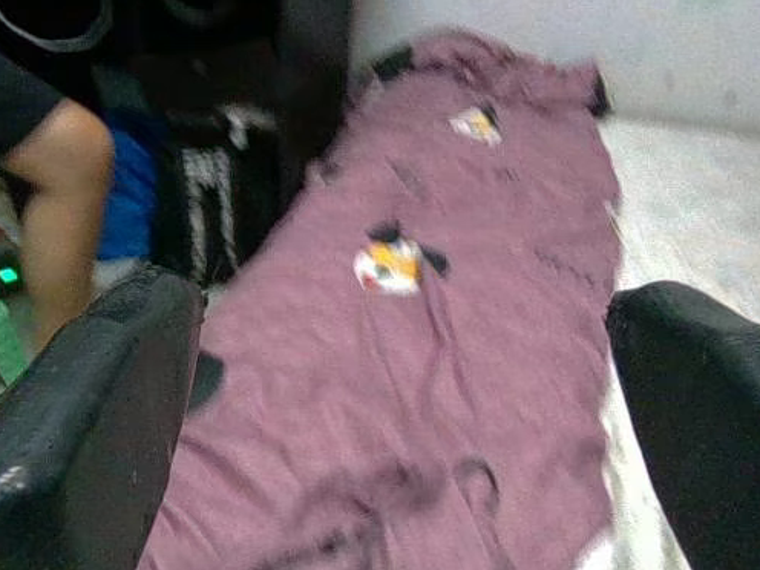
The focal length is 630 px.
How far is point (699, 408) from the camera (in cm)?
7.8
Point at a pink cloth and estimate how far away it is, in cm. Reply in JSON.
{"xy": [385, 481], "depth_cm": 41.5}
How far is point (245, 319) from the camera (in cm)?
66.4
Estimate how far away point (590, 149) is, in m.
1.056
